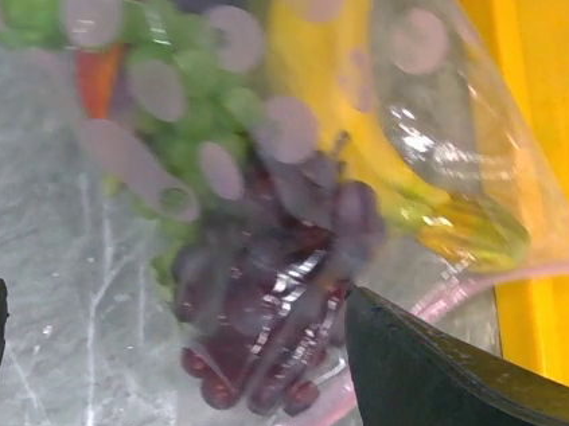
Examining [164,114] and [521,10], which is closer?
[164,114]

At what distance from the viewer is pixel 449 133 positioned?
277mm

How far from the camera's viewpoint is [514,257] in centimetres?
29.3

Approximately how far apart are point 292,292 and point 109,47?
12.5 centimetres

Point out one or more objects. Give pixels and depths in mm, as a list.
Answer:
- pink zipper [328,414]: 282 mm

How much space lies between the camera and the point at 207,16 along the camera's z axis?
0.221 metres

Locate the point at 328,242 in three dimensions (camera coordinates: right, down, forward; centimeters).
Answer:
(1.7, 1.2, 24.6)

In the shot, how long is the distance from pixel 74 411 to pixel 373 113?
24.1 centimetres

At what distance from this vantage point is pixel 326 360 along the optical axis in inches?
10.81

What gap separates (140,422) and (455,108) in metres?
0.246

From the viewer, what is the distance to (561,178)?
15.46 inches

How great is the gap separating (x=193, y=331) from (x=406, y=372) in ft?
0.590

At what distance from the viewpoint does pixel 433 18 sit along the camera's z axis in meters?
0.262

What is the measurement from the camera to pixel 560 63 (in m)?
0.392

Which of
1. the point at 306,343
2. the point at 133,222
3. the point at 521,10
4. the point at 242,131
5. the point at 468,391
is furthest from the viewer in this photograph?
the point at 521,10

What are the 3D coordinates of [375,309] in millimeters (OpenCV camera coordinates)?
(19, 21, 129)

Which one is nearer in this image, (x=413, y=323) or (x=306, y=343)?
(x=413, y=323)

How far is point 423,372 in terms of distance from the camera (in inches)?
4.02
